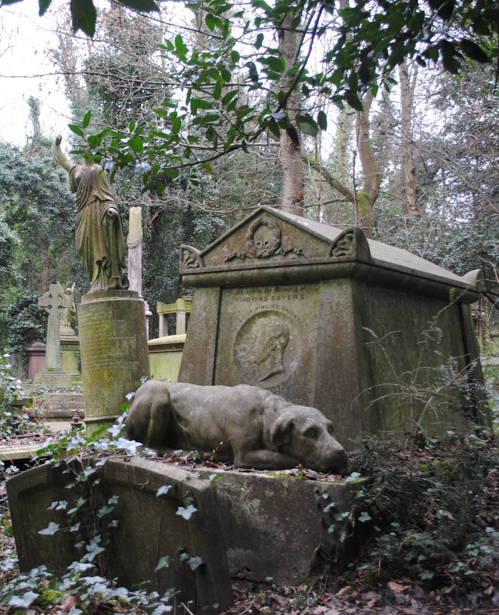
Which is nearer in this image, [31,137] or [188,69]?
[188,69]

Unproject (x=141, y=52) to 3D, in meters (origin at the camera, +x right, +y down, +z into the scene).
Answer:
(-2.32, -5.48, 12.72)

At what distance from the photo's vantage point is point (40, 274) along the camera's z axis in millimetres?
30391

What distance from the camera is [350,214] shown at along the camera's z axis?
17.0 m

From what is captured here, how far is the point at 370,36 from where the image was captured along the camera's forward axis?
3.26 meters

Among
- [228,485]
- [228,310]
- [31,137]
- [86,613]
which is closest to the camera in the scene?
[86,613]

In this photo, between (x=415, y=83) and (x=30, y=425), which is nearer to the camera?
(x=30, y=425)

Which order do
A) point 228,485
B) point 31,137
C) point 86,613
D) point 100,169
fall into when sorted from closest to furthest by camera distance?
1. point 86,613
2. point 228,485
3. point 100,169
4. point 31,137

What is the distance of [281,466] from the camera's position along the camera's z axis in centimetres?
389

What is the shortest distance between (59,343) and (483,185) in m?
12.5

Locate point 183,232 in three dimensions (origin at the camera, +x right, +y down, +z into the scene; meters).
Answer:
(-2.69, -3.05, 24.17)

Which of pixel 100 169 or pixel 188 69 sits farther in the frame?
pixel 100 169

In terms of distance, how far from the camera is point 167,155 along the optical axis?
4.14m

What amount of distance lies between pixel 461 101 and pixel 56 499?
1057cm

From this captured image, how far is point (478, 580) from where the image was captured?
3031 millimetres

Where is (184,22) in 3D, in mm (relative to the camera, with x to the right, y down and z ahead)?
(-1195, -5211, 10812)

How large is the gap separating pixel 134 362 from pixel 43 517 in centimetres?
379

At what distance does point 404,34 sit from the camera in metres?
3.39

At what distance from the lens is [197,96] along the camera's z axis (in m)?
14.3

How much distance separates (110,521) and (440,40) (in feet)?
10.8

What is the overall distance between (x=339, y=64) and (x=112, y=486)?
2886mm

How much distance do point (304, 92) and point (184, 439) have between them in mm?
2554

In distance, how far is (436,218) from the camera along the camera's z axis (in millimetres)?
12211
